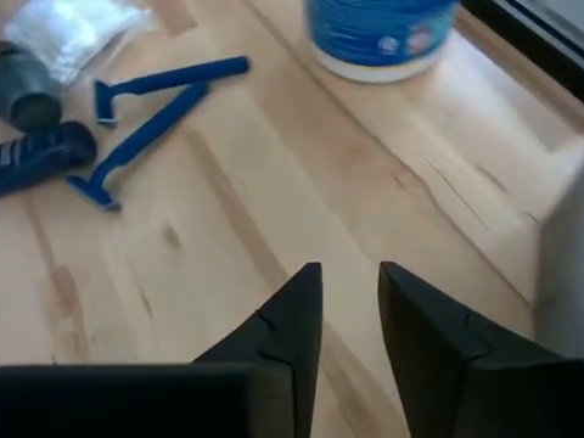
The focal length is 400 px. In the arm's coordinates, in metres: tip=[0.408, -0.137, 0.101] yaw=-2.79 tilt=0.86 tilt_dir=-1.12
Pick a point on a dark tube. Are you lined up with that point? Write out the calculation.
Dark tube: at (18, 164)
Where the gripper would land if lowered vertically: (363, 350)
Offset right in the image ≈ -0.209 m
Offset up in the image ≈ 0.109 m
Image right, in the arm's axes = (cos(yaw), sin(yaw)) = (cos(-2.79), sin(-2.79)) = (-0.939, -0.344)
Image up, in the arm's axes = (-sin(yaw), cos(yaw)) = (0.344, -0.939)
Move = offset right × image right + offset up × image up = -0.209 × (-0.939, -0.344) + 0.109 × (0.344, -0.939) = (0.234, -0.030) m
Goal = tip + move = (0.408, -0.137) + (0.234, -0.030) = (0.642, -0.167) m
Length of the move = √(0.234² + (-0.030)²) = 0.236 m
Lined up (within 0.02 m)? 0.236 ≥ 0.02, so no
